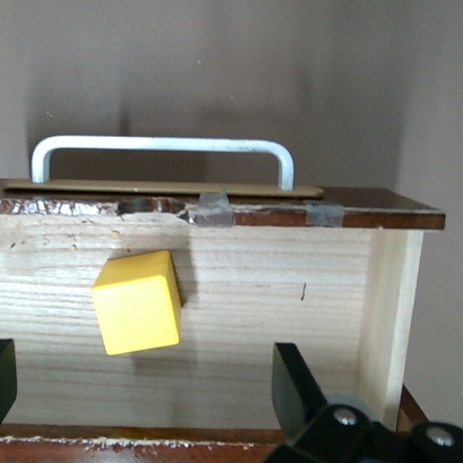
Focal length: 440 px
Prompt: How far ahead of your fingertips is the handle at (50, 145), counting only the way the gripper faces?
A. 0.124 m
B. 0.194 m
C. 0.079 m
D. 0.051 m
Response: A

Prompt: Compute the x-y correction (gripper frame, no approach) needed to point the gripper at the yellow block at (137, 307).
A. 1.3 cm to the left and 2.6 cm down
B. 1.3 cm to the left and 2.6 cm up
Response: A

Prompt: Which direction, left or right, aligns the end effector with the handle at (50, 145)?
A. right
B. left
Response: B

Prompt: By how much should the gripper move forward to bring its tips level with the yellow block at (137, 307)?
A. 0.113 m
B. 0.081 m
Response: A

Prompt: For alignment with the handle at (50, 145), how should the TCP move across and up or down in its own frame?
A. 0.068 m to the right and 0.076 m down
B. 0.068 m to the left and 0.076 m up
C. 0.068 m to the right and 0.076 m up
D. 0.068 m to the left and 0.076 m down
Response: B

